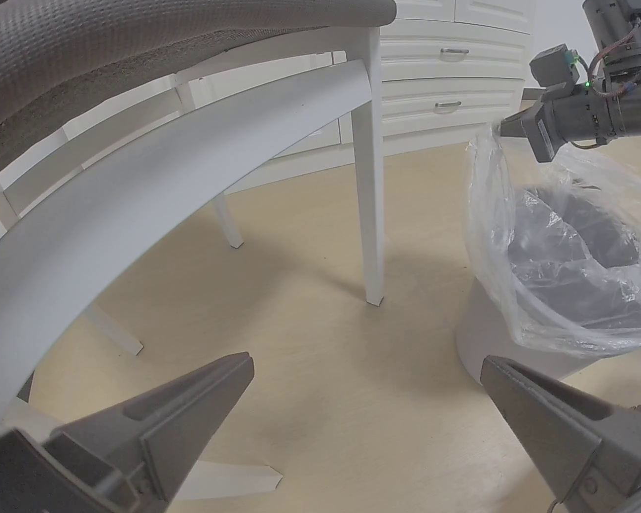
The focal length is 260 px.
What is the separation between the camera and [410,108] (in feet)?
2.330

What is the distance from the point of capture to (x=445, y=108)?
724mm

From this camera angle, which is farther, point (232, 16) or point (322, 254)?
point (322, 254)

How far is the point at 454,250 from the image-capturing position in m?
0.505

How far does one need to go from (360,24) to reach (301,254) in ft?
1.575

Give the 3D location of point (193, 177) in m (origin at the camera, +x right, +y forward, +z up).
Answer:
(-0.054, 0.101, 0.032)

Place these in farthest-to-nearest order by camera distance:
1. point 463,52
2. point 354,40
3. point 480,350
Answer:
point 463,52 > point 480,350 > point 354,40

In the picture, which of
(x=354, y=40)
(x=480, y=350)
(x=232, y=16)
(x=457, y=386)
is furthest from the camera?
(x=457, y=386)

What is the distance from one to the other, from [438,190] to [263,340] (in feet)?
1.930

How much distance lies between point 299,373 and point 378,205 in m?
0.288

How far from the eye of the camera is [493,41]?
1.806 feet

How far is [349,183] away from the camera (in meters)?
0.752

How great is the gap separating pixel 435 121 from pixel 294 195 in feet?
1.822

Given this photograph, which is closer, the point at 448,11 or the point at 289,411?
the point at 289,411

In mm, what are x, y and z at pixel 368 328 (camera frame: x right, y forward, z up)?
(80, 428, -124)

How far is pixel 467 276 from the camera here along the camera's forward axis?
0.453 m

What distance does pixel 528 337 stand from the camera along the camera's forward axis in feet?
0.508

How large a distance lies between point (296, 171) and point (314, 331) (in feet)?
1.814

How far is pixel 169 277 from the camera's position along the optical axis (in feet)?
1.958

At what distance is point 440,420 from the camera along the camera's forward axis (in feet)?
0.998

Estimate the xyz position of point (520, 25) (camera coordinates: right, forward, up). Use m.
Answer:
(0.676, 0.504, 0.816)

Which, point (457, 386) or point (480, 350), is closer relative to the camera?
point (480, 350)

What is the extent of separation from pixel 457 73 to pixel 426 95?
13.6 cm
